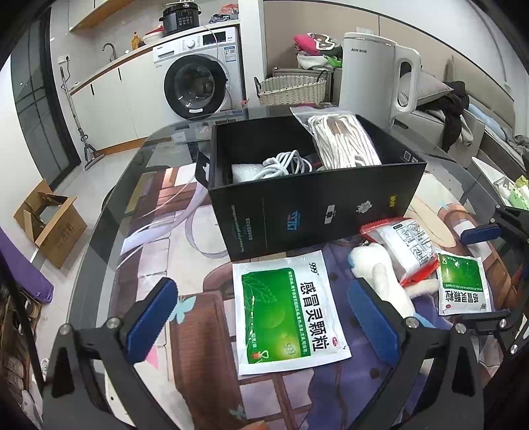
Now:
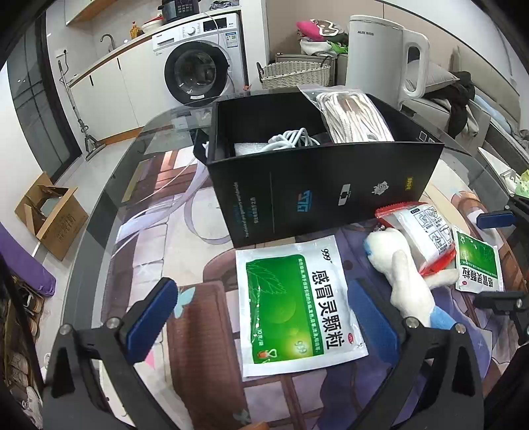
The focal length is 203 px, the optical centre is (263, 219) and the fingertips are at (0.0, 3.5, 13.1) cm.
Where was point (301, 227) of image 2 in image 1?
[291, 243]
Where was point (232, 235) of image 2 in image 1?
[229, 249]
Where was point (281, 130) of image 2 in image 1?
[274, 151]
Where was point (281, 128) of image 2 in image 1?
[275, 149]
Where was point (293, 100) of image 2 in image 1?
[286, 123]
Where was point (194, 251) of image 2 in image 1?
[195, 264]
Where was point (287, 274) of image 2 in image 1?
[278, 285]
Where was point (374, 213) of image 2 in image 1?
[359, 229]
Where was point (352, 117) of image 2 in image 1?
[340, 140]
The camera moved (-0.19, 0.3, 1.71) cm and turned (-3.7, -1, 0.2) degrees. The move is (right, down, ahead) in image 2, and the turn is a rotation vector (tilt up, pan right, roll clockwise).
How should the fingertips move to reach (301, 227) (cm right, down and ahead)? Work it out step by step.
Same point in image 1: (291, 243)
Lens distortion: small
Corrected for the turn = (291, 243) rotated by (3.7, 1, -0.2) degrees = (295, 230)
Disparity in x = 295 − 301 = -6 px, too small to triangulate
Depth ≈ 14.4 cm
Right of the camera = (x − centre x) × depth ÷ focal length = (301 − 263) × 14.4 ÷ 203 = 2.7 cm
Down from the camera = (y − centre y) × depth ÷ focal length = (227 − 219) × 14.4 ÷ 203 = 0.6 cm
From the fingertips = (right, down, depth) − fingertips = (2.7, 0.6, 14.4) − (0.0, 3.5, 13.1) = (2.7, -2.9, 1.3) cm
Between the fingers? no
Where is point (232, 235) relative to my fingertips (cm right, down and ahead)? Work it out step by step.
Same point in image 1: (229, 249)
Lens distortion: small
Corrected for the turn = (229, 249) rotated by (3.7, 1, -0.2) degrees = (233, 236)
Disparity in x = 233 − 232 = 1 px, too small to triangulate
Depth ≈ 13.6 cm
Right of the camera = (x − centre x) × depth ÷ focal length = (232 − 263) × 13.6 ÷ 203 = -2.1 cm
Down from the camera = (y − centre y) × depth ÷ focal length = (235 − 219) × 13.6 ÷ 203 = 1.1 cm
From the fingertips = (right, down, depth) − fingertips = (-2.1, 1.1, 13.6) − (0.0, 3.5, 13.1) = (-2.1, -2.4, 0.5) cm
Between the fingers? no
